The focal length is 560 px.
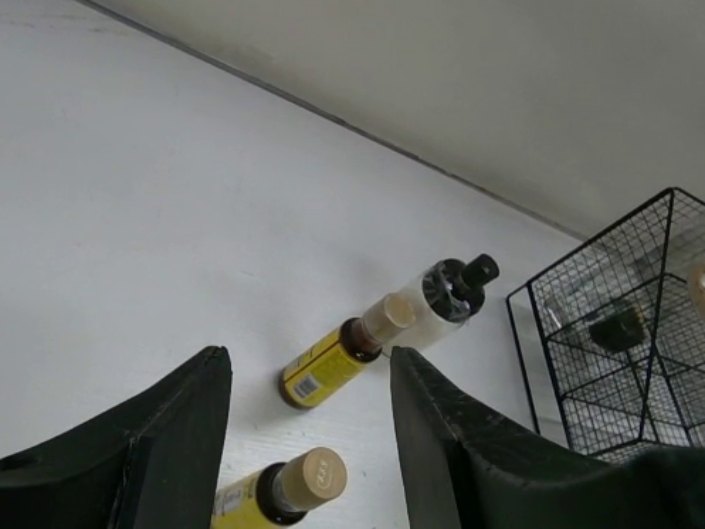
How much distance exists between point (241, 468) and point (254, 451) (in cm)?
1.8

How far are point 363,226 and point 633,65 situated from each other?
0.40 meters

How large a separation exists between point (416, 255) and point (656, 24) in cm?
38.3

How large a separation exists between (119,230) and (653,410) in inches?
28.64

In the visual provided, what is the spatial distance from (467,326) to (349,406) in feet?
0.69

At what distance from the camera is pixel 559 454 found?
75mm

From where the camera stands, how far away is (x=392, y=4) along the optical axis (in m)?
0.63

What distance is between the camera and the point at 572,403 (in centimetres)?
68.3

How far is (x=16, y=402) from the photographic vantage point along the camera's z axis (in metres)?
0.36

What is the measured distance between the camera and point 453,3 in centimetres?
63.5

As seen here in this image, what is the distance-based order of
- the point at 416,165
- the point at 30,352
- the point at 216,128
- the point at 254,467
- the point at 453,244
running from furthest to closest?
the point at 416,165 → the point at 453,244 → the point at 216,128 → the point at 254,467 → the point at 30,352

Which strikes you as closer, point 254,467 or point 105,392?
point 105,392

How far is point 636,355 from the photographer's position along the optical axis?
824 mm

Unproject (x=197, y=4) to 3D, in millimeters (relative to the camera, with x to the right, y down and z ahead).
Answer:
(-171, -287, 620)

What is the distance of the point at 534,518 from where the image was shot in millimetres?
47

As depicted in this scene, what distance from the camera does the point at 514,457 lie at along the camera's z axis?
0.07 metres

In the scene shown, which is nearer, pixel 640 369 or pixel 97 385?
pixel 97 385

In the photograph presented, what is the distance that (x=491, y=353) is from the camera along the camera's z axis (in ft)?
2.14

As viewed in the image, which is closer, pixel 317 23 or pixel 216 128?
pixel 216 128

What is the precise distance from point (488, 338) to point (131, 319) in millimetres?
413

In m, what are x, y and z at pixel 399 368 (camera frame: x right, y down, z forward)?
(0.011, 0.025, 0.132)

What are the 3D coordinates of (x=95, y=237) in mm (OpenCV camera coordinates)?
(-213, -22, 453)

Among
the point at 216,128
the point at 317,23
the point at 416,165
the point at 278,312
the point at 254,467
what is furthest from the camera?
the point at 416,165
